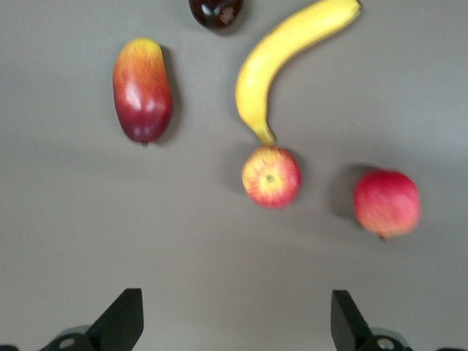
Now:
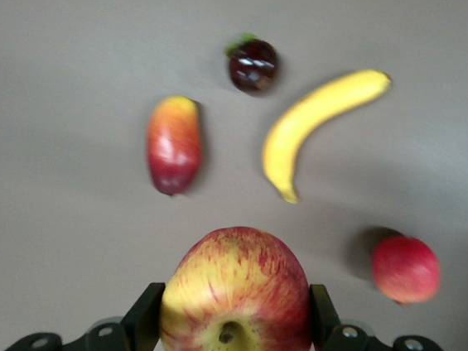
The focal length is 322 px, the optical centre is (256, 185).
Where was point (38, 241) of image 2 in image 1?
[17, 205]
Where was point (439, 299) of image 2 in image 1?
[423, 233]
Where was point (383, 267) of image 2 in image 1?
[363, 201]
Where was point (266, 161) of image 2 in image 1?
[238, 101]
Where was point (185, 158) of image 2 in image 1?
[154, 103]
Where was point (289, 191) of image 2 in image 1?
[264, 132]
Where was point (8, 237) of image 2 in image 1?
out of view
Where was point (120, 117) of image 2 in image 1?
[86, 69]
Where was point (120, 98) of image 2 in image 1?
[83, 48]
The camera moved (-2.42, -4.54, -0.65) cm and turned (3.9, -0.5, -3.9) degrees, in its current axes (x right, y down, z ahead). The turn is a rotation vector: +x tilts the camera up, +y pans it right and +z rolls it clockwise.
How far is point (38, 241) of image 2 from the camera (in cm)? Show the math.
In image 1: (17, 205)
Lens distortion: small
Corrected for the turn = (17, 205) rotated by (-3.9, 0.5, 3.9) degrees = (19, 211)
Parallax in y = 211 - 241 = -30 px
Pixels from centre = 211 - 185 = 26 px
Depth = (focal length * move down - pixels from centre * move ahead) / parallax = (322 * (-4.54) - 26 * (-0.65)) / (-30) = (-1461.88 - (-16.9)) / (-30) = -1444.98 / (-30) = 48.2 cm
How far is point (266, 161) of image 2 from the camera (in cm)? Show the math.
In image 1: (238, 101)
Lens distortion: small
Corrected for the turn = (238, 101) rotated by (-3.9, 0.5, 3.9) degrees = (246, 123)
Parallax in y = 123 - 161 = -38 px
Pixels from centre = 123 - 185 = -62 px
Depth = (focal length * move down - pixels from centre * move ahead) / parallax = (322 * (-4.54) - (-62) * (-0.65)) / (-38) = (-1461.88 - 40.3) / (-38) = -1502.18 / (-38) = 39.5 cm
